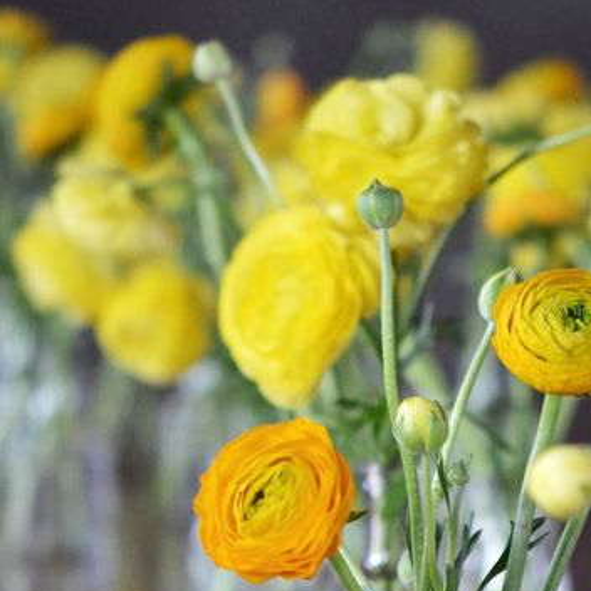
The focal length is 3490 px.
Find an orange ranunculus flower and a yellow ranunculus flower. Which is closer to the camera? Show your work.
Orange ranunculus flower: at (274, 502), depth ≈ 106.6 cm
Yellow ranunculus flower: at (294, 301), depth ≈ 127.4 cm
Comparison: 106.6 < 127.4
Closer: orange ranunculus flower
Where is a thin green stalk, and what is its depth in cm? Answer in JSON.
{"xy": [521, 533], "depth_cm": 113.5}
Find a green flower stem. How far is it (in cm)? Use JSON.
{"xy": [393, 405], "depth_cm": 112.8}
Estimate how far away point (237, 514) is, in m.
1.07
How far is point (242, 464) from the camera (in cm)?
107.2
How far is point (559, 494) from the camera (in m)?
1.01
